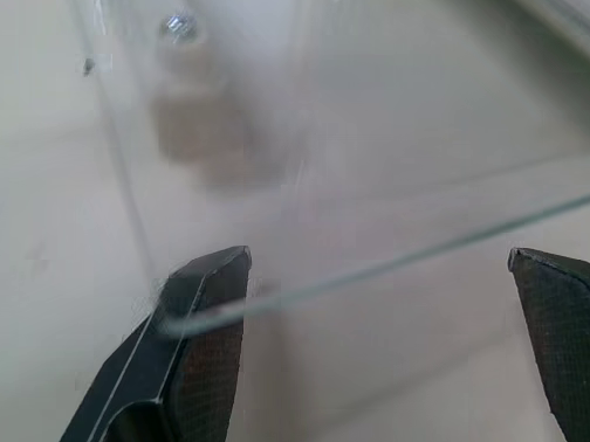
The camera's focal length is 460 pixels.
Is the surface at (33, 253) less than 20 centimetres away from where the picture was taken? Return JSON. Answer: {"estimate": true}
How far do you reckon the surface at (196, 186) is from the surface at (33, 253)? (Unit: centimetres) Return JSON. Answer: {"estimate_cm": 4.2}
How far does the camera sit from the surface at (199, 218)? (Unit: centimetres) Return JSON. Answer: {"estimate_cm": 11.7}
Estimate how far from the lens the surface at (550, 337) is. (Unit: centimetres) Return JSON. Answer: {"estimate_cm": 8.1}
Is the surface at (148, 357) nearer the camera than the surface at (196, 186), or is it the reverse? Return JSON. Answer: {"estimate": "surface at (148, 357)"}
